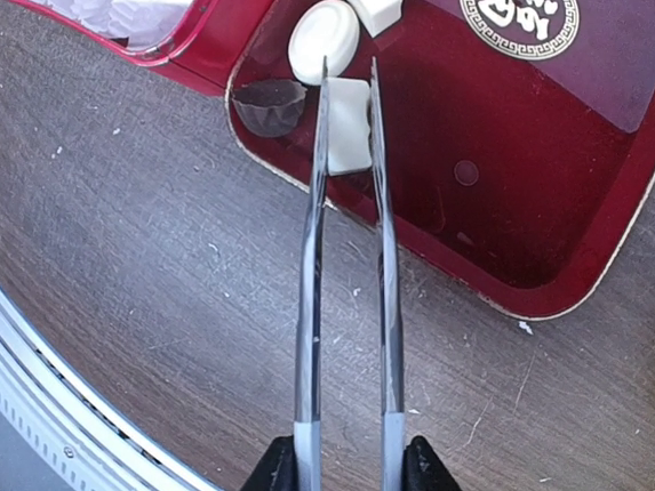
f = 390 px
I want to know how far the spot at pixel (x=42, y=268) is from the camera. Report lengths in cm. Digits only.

20.7

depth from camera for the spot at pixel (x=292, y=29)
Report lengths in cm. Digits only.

14.8

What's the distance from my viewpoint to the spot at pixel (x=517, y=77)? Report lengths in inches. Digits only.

5.4

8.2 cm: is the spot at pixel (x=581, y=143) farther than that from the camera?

yep

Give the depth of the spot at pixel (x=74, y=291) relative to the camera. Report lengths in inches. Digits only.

8.0

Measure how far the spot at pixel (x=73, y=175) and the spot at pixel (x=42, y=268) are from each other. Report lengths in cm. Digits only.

6.9

